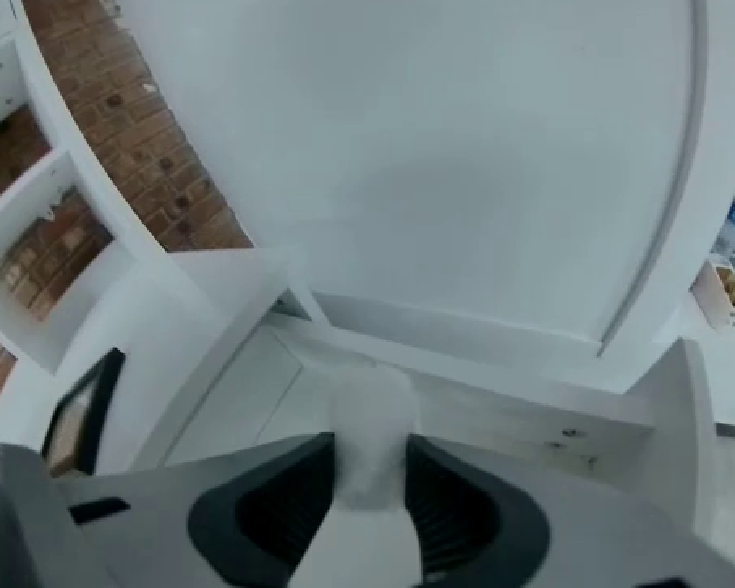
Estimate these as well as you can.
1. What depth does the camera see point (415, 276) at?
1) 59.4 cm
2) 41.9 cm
1)
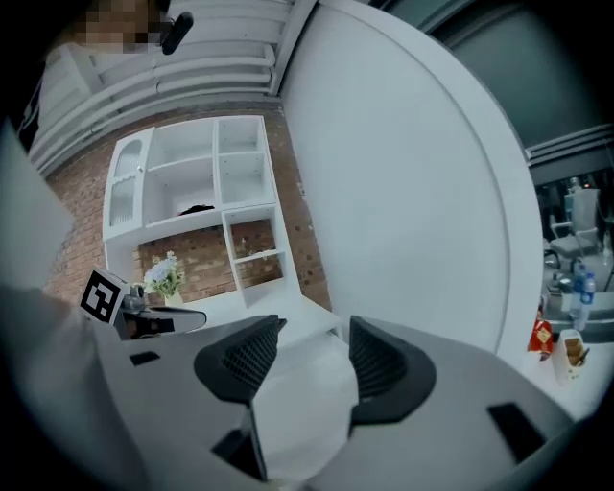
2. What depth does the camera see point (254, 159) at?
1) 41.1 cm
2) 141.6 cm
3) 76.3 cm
3)
